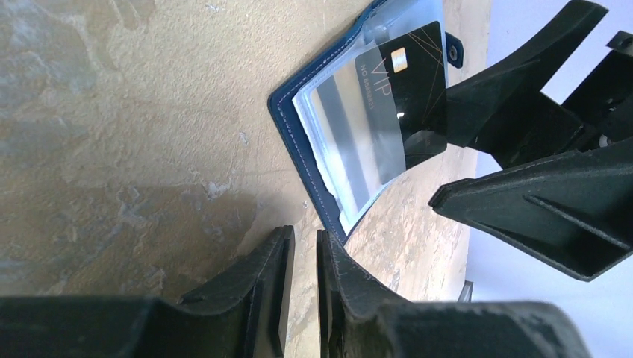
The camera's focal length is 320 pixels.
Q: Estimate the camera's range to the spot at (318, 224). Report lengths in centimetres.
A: 17.9 centimetres
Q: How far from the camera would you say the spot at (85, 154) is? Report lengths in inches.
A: 3.3 inches
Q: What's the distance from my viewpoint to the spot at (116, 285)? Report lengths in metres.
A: 0.095 metres
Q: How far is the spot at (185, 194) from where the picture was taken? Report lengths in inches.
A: 4.3 inches
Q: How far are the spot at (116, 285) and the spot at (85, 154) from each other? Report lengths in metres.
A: 0.040 metres
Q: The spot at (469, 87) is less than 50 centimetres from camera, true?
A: yes
